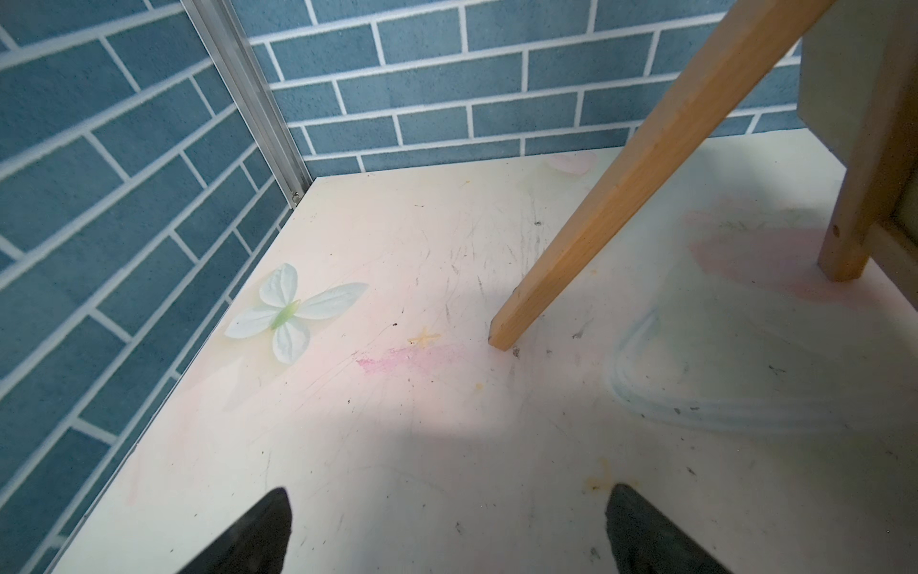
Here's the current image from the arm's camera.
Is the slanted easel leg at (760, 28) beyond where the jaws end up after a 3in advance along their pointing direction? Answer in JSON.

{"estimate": false}

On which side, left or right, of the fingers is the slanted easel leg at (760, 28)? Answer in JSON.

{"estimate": "right"}

